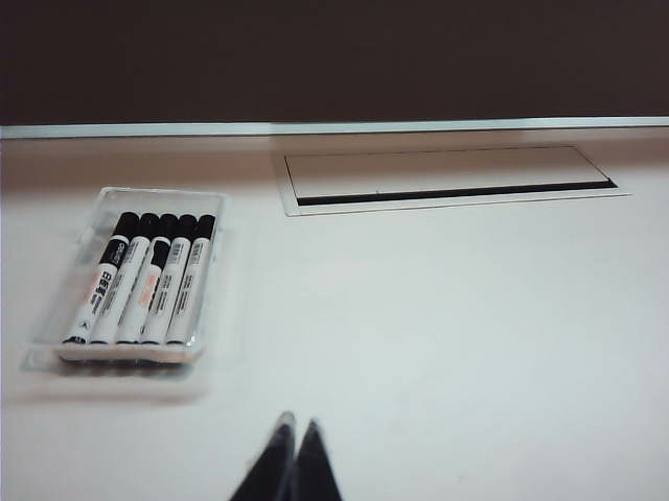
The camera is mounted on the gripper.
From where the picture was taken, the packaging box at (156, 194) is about 15.9in away.
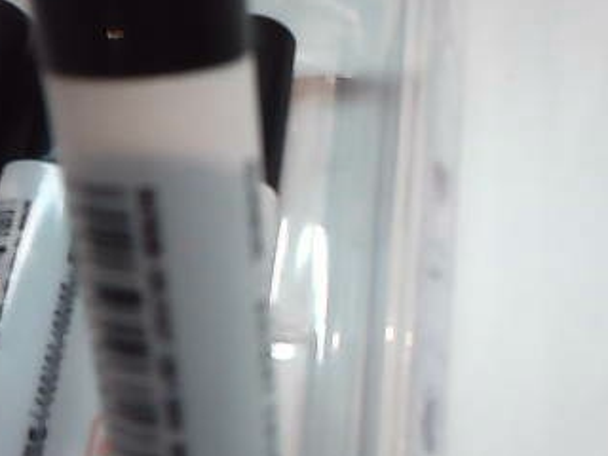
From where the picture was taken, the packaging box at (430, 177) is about 6.0in away.
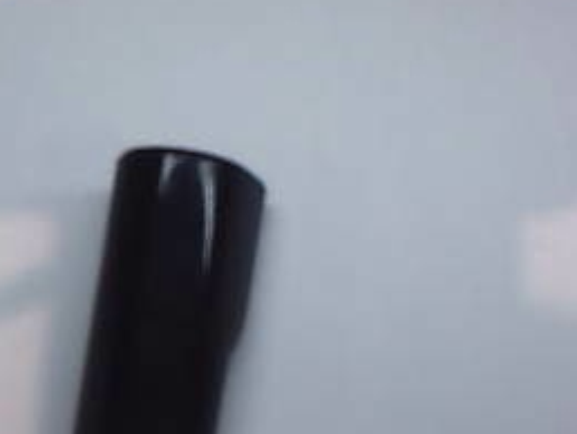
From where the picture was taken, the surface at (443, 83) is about 4.9in away.
